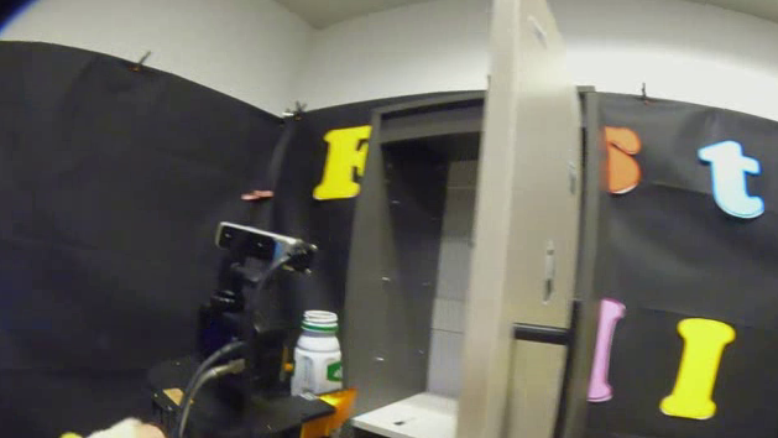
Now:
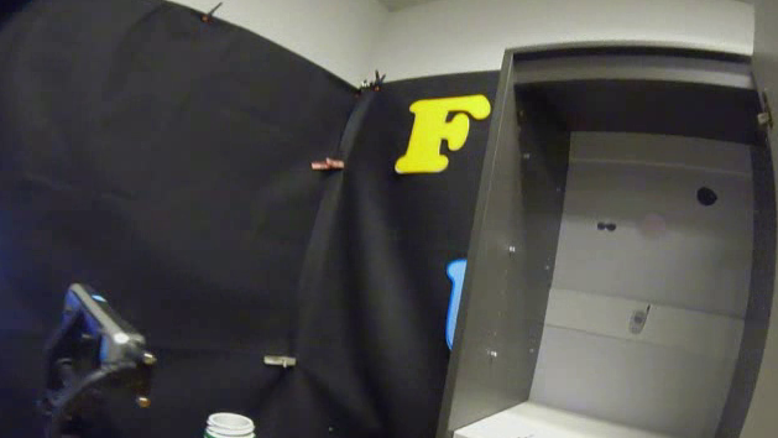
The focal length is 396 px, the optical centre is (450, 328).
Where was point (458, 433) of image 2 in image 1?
[355, 419]
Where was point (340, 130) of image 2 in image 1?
[267, 161]
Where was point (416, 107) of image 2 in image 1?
[330, 136]
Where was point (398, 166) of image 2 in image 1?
[317, 193]
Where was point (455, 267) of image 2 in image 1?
hidden
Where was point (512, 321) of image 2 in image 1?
[395, 332]
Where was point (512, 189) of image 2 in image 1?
[383, 233]
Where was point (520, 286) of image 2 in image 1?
[399, 305]
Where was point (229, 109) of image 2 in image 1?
[167, 154]
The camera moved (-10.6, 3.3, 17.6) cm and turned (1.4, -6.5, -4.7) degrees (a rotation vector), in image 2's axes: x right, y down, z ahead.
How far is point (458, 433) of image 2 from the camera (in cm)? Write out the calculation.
In image 1: (355, 419)
Lens distortion: too large to triangulate
Depth by eye: about 46.2 cm
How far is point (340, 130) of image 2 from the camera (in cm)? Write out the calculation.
In image 1: (267, 161)
Lens distortion: too large to triangulate
Depth by eye: about 110.3 cm
